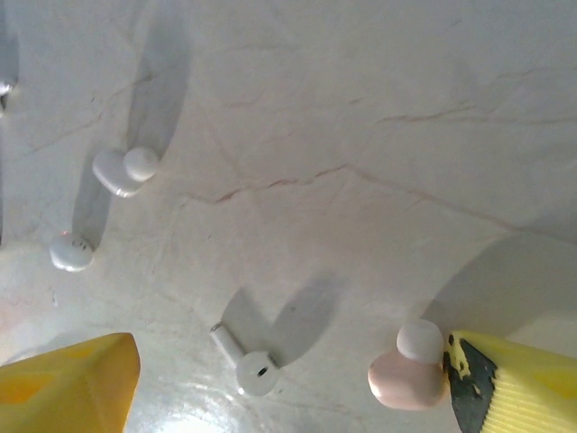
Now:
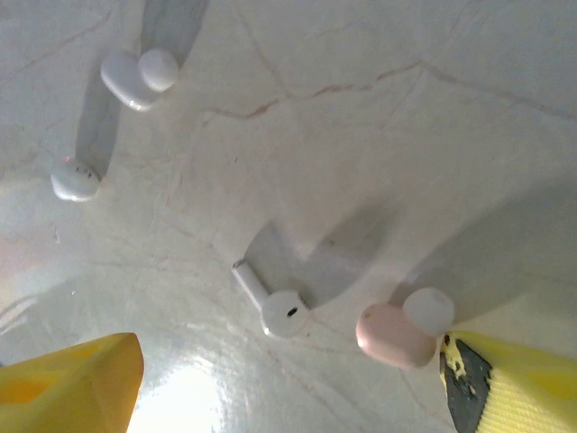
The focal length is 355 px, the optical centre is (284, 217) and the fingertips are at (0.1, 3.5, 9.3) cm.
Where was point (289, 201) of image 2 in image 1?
[255, 273]
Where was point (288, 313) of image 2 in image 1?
[259, 372]
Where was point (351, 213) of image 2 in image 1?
[306, 283]
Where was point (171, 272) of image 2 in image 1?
[158, 334]
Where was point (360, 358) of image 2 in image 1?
[327, 412]
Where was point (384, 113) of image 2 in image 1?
[324, 202]
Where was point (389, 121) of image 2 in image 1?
[329, 209]
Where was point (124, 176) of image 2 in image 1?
[115, 247]
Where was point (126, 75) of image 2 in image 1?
[114, 169]
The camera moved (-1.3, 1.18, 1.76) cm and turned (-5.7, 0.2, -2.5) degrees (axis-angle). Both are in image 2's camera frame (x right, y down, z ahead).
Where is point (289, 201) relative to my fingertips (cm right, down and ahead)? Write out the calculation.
Match in image 1: (255, 273)
Lens distortion: small
With the camera's turn undone = (255, 273) rotated by (5.7, -0.2, 2.5) degrees = (252, 236)
Shift in x = 252 − 289 = -37 px
Pixels from centre = 252 − 284 = -32 px
Depth = (focal length × move right − pixels from centre × move ahead) / shift = (355 × (-1.3) − (-32) × 1.76) / (-37) = (-461.5 − (-56.32)) / (-37) = -405.18 / (-37) = 11.0 cm
Right of the camera = (x − centre x) × depth / focal length = (289 − 284) × 11.0 / 355 = 0.2 cm
Down from the camera = (y − centre y) × depth / focal length = (201 − 217) × 11.0 / 355 = -0.5 cm
From the fingertips = (right, down, depth) − fingertips = (0.2, -0.5, 11.0) − (0.1, 3.5, 9.3) = (0.1, -4.0, 1.7) cm
Would closing now pinch that exact spot? no
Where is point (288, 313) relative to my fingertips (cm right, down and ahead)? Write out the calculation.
Match in image 1: (259, 372)
Lens distortion: small
With the camera's turn undone = (259, 372) rotated by (5.7, -0.2, 2.5) degrees = (253, 330)
Shift in x = 253 − 288 = -35 px
Pixels from centre = 253 − 284 = -31 px
Depth = (focal length × move right − pixels from centre × move ahead) / shift = (355 × (-1.3) − (-31) × 1.76) / (-35) = (-461.5 − (-54.56)) / (-35) = -406.94 / (-35) = 11.6 cm
Right of the camera = (x − centre x) × depth / focal length = (288 − 284) × 11.6 / 355 = 0.1 cm
Down from the camera = (y − centre y) × depth / focal length = (313 − 217) × 11.6 / 355 = 3.1 cm
From the fingertips = (right, down, depth) − fingertips = (0.1, 3.1, 11.6) − (0.1, 3.5, 9.3) = (0.0, -0.4, 2.3) cm
Would closing now pinch that exact spot? no
